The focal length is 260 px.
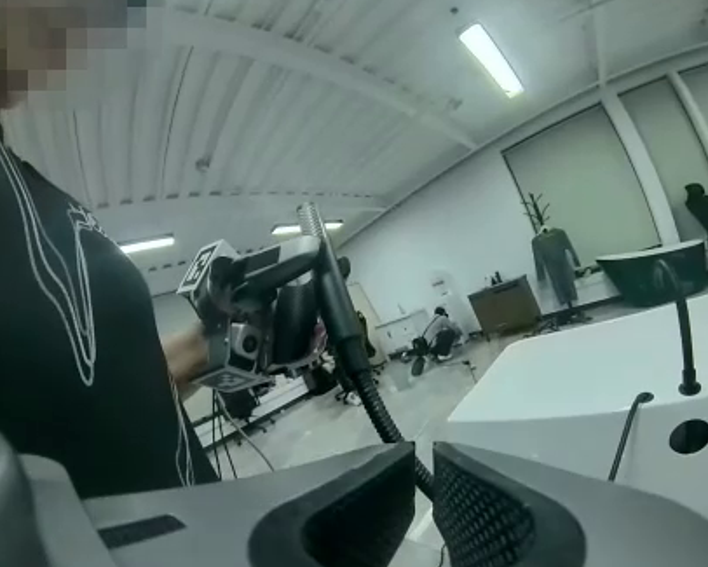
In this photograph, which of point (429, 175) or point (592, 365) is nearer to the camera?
point (592, 365)

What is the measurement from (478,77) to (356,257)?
3.859 metres

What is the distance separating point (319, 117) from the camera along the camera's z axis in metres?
2.326

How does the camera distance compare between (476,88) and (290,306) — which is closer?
(290,306)

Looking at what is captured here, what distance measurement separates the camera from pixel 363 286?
5474mm

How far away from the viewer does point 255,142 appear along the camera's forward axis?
236.0cm

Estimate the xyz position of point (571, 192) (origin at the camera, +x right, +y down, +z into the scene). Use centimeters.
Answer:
(268.7, -127.7, 256.9)

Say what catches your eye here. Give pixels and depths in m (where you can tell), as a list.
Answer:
- hose (363, 388)
- tub (604, 370): 0.514 m

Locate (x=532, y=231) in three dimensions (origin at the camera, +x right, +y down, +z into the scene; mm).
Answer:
(2375, -783, 3012)

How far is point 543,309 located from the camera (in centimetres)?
298.7

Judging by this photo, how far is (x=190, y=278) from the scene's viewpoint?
0.973ft

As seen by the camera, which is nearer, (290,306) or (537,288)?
(290,306)

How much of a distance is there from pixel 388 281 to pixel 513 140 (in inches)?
125.30

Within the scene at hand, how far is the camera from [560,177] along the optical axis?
2634 mm

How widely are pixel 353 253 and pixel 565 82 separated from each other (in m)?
4.568

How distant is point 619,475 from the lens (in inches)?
12.67

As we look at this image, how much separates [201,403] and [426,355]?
3552mm

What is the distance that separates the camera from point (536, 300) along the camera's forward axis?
9.978ft
